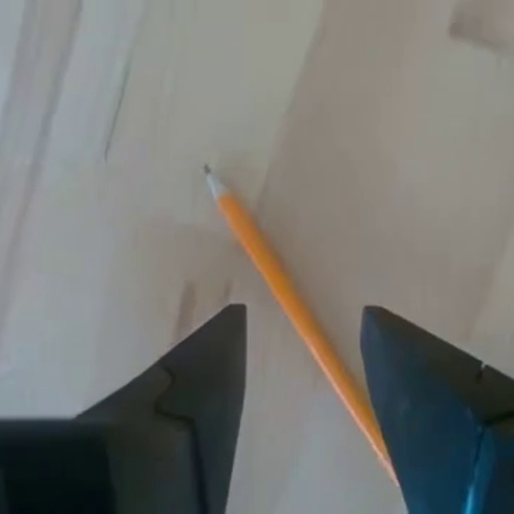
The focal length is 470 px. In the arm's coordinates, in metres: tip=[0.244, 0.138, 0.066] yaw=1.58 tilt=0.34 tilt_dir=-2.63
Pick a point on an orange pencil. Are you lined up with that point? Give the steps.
Orange pencil: at (281, 303)
Going straight down, the gripper lands at: (325, 295)
Offset right in the picture: about -0.016 m
Offset up in the picture: about -0.003 m
Picture right, in the arm's axes = (cos(yaw), sin(yaw)) = (cos(1.58), sin(1.58)) = (-0.009, 1.000)
Picture up, in the arm's axes = (-sin(yaw), cos(yaw)) = (-1.000, -0.009)
Move = offset right * picture right + offset up * picture up = -0.016 * (-0.009, 1.000) + (-0.003) * (-1.000, -0.009) = (0.003, -0.016) m
New position = tip + move = (0.244, 0.138) + (0.003, -0.016) = (0.247, 0.122) m
Length of the move = sqrt(0.003^2 + (-0.016)^2) = 0.016 m
Lined up (within 0.02 m)? 0.016 < 0.02, so yes
